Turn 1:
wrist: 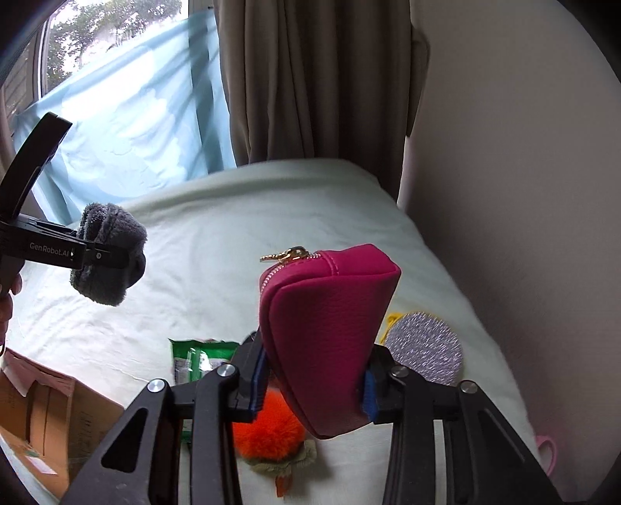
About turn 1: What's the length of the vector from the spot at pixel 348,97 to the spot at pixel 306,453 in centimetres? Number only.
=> 80
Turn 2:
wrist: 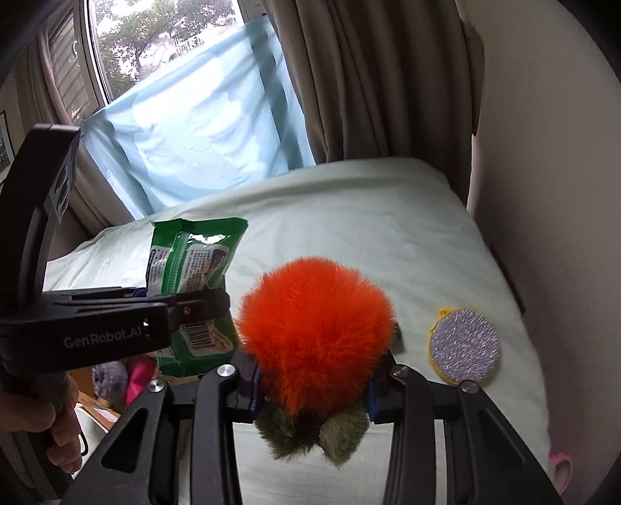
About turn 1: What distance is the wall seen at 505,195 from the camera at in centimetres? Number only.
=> 34
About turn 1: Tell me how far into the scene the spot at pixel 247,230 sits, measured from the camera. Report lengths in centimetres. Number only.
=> 45
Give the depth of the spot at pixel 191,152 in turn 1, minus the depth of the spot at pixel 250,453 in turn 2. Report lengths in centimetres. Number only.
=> 53
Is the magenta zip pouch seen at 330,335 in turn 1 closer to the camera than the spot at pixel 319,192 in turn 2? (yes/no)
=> Yes.
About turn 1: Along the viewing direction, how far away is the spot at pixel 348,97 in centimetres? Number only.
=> 59
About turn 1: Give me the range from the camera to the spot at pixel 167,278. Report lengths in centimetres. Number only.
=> 37
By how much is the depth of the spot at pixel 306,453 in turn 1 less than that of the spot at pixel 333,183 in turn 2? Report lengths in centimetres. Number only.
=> 43
